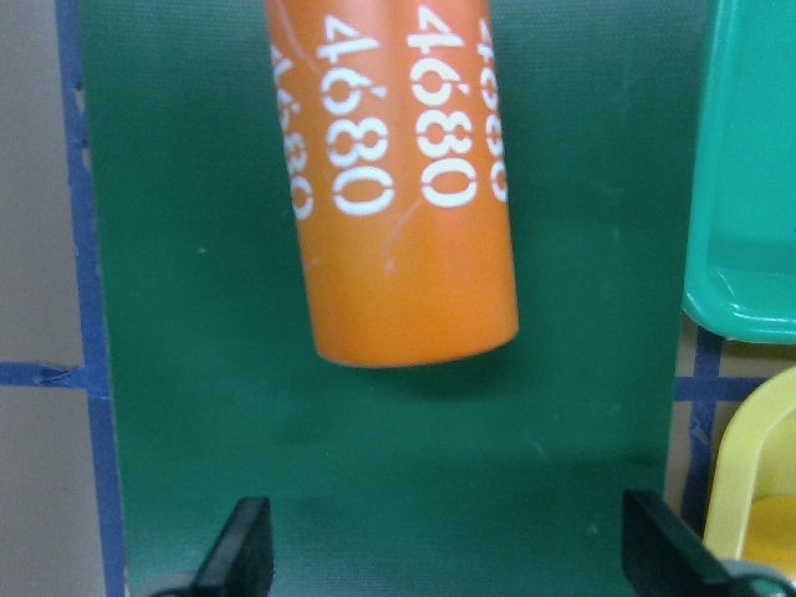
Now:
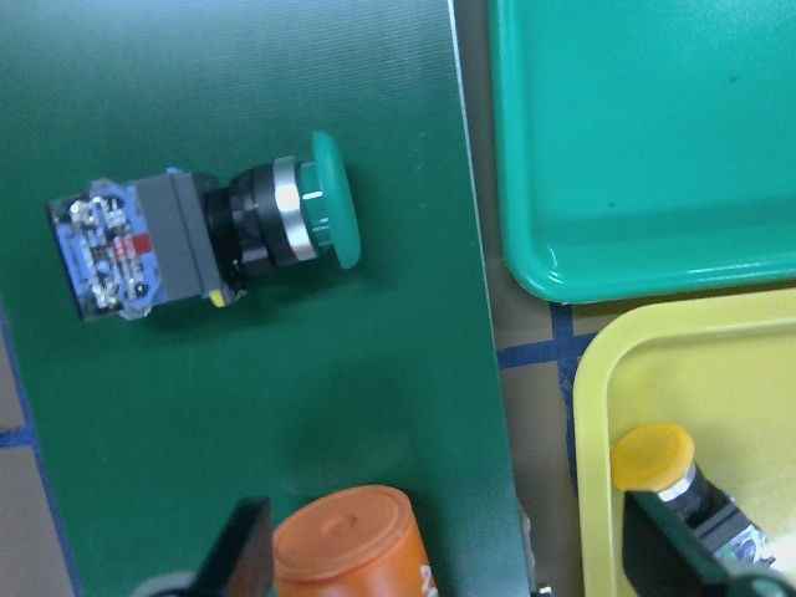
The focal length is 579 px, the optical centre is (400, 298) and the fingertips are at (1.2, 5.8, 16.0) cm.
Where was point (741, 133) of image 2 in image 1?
out of view
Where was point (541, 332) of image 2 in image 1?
[683, 367]
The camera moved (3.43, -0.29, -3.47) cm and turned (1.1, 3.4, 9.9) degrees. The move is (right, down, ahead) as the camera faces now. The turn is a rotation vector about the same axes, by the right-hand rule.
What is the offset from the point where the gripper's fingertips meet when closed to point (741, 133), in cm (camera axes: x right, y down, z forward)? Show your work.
Match in image 1: out of view, so can't triangulate
Depth by eye ~ 25.3 cm
Right of the camera = (x - centre x) * depth / focal length = (741 - 400) * 25.3 / 579 = 14.9 cm
Down from the camera = (y - centre y) * depth / focal length = (133 - 298) * 25.3 / 579 = -7.2 cm
From the fingertips = (right, down, depth) - fingertips = (14.9, -7.2, 25.3) - (1.2, 5.8, 16.0) = (13.7, -13.0, 9.3) cm
If I closed now, would that point be between the fingertips? no
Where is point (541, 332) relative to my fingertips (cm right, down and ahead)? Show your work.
Match in image 1: (683, 367)
Lens distortion: small
With the camera's turn undone = (683, 367) rotated by (-1.1, -3.4, -9.9) degrees = (650, 331)
Disparity in x = 650 - 541 = 109 px
Pixels from centre = 650 - 400 = 250 px
Depth = (focal length * move right - pixels from centre * move ahead) / disparity = (579 * 3.43 - 250 * (-3.47)) / 109 = (1985.97 - (-867.5)) / 109 = 2853.47 / 109 = 26.2 cm
Right of the camera = (x - centre x) * depth / focal length = (541 - 400) * 26.2 / 579 = 6.4 cm
Down from the camera = (y - centre y) * depth / focal length = (332 - 298) * 26.2 / 579 = 1.5 cm
From the fingertips = (right, down, depth) - fingertips = (6.4, 1.5, 26.2) - (1.2, 5.8, 16.0) = (5.2, -4.3, 10.2) cm
If I closed now, would that point be between the fingertips? no
